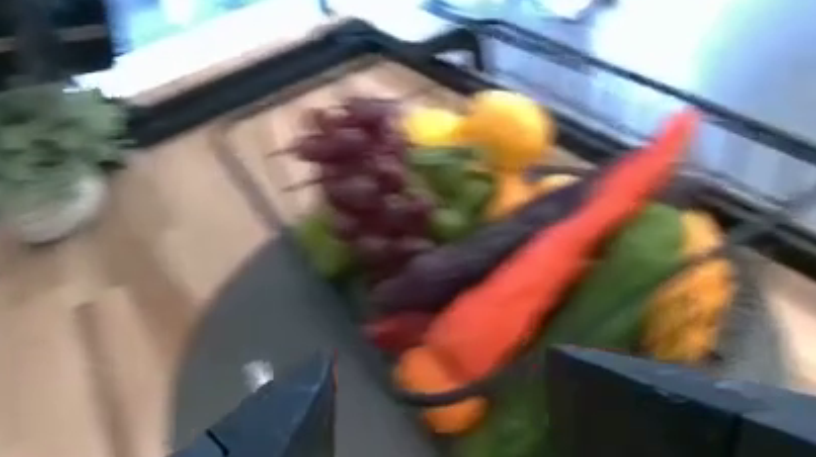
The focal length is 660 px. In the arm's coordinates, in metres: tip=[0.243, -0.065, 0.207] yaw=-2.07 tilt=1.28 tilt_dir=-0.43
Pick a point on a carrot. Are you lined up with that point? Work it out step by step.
Carrot: pixel (553, 269)
Spot straight below the gripper: below the image
Error right in the image ≈ 0.040 m
Error up in the image ≈ 0.141 m
Image right, in the arm's axes = (cos(yaw), sin(yaw)) = (cos(-2.07), sin(-2.07)) = (-0.479, -0.878)
Image up, in the arm's axes = (-sin(yaw), cos(yaw)) = (0.878, -0.479)
Move = error right × image right + error up × image up = 0.040 × (-0.479, -0.878) + 0.141 × (0.878, -0.479) = (0.105, -0.103) m
Target = tip + move = (0.243, -0.065) + (0.105, -0.103) = (0.348, -0.168) m
Distance to move = √(0.105² + (-0.103)²) = 0.147 m
Lined up (within 0.02 m)? 0.147 ≥ 0.02, so no
